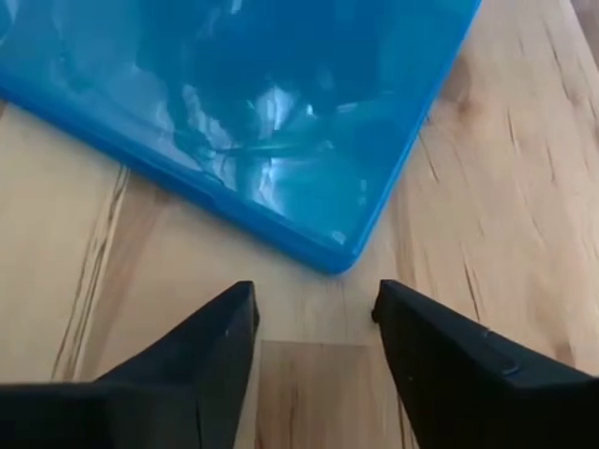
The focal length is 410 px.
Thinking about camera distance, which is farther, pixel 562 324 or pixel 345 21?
pixel 345 21

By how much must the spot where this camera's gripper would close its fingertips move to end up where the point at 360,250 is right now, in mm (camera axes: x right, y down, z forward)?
(12, -12, 2)

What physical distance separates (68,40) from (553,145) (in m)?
0.166

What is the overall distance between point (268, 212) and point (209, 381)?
0.188ft

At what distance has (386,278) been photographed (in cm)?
11.3

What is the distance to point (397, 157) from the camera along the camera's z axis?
0.126 meters

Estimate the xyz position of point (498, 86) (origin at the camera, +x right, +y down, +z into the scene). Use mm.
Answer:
(73, -51, 152)

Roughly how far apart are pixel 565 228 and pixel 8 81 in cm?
17.7

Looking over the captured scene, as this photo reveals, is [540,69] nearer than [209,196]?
No

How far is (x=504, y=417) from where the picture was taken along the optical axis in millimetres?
57

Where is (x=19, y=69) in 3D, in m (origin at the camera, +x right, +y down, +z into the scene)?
(-0.088, -0.049, 0.120)

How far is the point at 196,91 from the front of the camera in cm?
12.7

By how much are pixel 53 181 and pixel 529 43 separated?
0.602 ft

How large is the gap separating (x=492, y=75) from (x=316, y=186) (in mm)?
89

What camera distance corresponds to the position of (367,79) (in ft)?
0.453

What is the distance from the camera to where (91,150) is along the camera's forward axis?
0.119 m

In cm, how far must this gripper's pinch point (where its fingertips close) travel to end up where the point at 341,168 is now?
3.8

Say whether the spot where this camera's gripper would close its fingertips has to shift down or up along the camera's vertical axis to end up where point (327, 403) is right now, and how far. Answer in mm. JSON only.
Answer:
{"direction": "down", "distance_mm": 23}

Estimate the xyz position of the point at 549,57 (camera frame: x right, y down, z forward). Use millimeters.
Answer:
(98, -66, 164)

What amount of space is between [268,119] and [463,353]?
8.8 centimetres

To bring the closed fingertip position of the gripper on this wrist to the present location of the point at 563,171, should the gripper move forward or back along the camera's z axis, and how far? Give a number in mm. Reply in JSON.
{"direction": "forward", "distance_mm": 27}

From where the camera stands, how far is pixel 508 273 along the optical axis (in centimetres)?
11.7

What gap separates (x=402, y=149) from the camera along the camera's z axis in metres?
0.128

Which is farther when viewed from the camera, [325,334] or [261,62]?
[261,62]

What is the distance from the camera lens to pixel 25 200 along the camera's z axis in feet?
0.359
